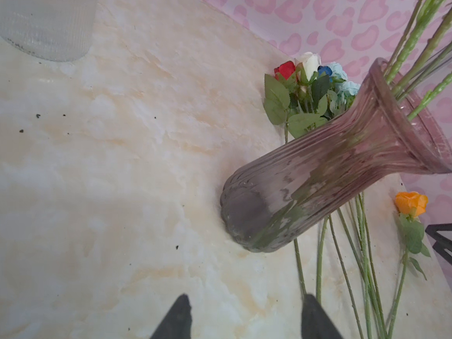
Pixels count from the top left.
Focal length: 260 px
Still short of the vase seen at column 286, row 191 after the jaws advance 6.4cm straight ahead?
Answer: yes
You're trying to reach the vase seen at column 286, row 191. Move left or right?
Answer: right
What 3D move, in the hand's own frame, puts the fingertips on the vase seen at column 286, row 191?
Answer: right: 4.3cm, down: 4.9cm, forward: 15.1cm
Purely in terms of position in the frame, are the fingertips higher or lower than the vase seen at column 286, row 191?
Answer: lower
